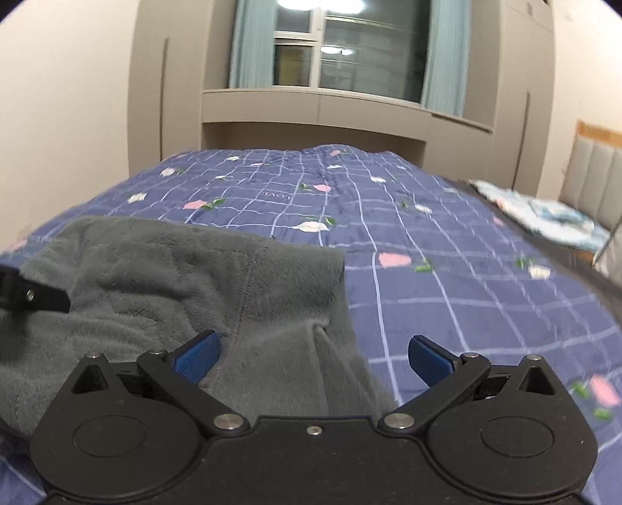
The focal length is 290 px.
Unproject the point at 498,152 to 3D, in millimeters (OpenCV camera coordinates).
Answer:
(1225, -773, 1548)

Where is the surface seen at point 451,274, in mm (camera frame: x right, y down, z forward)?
(158, 8, 309)

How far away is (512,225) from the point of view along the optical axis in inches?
27.52

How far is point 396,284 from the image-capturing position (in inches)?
11.19

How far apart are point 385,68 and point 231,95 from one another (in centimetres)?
137.6

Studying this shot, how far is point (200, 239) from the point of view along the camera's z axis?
174 mm

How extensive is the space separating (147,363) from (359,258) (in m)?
0.281

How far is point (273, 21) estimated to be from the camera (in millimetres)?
1500

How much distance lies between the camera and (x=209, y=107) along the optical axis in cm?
144.2

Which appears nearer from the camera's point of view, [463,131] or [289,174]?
[289,174]

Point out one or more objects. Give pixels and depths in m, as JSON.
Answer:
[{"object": "light cloth", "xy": [544, 216], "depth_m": 0.795}]

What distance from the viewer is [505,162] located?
1.581 meters

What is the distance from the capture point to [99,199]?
1.636ft

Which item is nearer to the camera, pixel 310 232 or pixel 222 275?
pixel 222 275

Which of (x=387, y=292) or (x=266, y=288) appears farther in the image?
(x=387, y=292)

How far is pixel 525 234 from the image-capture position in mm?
641

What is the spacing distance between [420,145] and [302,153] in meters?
0.903

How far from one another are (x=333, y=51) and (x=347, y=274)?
7.685ft
